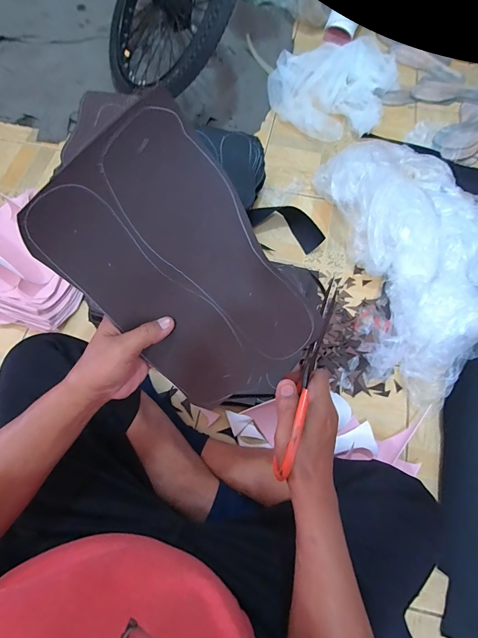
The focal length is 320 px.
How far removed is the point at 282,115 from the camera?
907mm

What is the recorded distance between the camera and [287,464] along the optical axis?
0.303m

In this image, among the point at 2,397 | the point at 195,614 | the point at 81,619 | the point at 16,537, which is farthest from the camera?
the point at 2,397

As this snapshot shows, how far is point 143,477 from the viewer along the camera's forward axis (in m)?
0.461

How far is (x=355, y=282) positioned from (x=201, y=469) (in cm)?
51.0

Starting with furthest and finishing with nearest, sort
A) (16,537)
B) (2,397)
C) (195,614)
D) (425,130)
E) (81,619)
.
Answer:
(425,130), (2,397), (16,537), (195,614), (81,619)

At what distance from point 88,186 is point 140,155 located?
2.03 inches

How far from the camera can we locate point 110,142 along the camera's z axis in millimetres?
262

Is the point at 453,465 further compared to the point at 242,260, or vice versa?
the point at 453,465

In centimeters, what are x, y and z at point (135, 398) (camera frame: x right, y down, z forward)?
(-15.9, 12.2, 48.6)

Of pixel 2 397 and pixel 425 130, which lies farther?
pixel 425 130

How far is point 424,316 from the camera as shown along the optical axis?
1.965 ft

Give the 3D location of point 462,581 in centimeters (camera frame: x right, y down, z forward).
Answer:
(36.5, 42.9, 51.5)

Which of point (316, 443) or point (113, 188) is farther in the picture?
point (316, 443)

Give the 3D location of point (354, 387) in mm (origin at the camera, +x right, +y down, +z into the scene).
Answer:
(230, 137, 629)

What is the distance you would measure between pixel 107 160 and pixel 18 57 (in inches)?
42.17

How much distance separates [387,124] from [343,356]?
2.291 ft

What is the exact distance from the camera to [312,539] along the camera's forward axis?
30.3 cm

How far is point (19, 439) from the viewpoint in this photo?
0.981ft

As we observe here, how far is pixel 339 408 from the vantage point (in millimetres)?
585

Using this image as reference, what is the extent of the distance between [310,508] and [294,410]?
0.096 metres

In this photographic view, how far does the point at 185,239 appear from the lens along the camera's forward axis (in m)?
0.321

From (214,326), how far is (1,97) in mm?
1059
